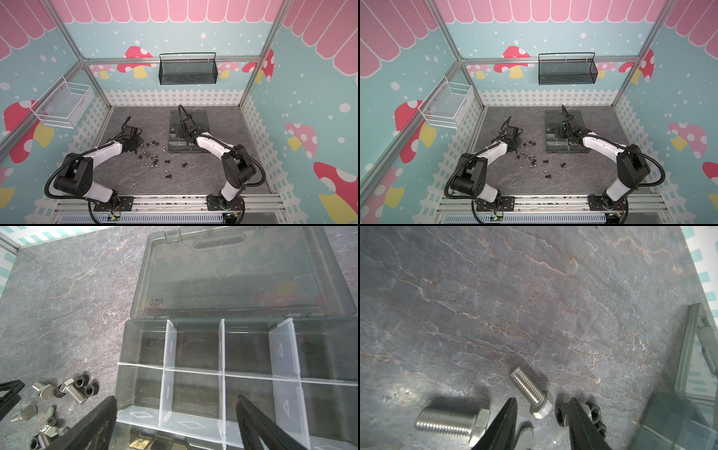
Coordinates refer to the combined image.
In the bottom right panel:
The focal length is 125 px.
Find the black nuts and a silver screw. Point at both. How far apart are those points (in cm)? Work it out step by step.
Black nuts: at (595, 412), depth ≈ 16.1 cm
Silver screw: at (528, 391), depth ≈ 12.3 cm
Gap across the image ≈ 9.3 cm
Depth gap = 16.1 − 12.3 = 3.8 cm
Total distance = √(gap across the image² + depth gap²) = √(9.3² + 3.8²) = 10.0 cm
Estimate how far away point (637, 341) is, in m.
0.206
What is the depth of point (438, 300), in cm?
10.4
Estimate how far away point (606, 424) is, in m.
0.183
